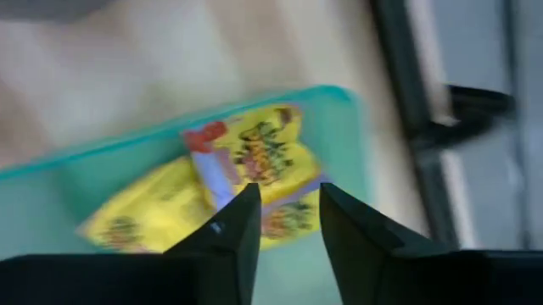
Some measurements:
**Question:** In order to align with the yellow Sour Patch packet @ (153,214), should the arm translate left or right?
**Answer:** Hmm, left.

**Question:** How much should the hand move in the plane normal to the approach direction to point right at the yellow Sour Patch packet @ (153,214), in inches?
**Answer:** It's 3.3 in left and 1.8 in down.

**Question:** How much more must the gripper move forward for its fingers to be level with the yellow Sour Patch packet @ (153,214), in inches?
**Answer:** It's 2.2 in.

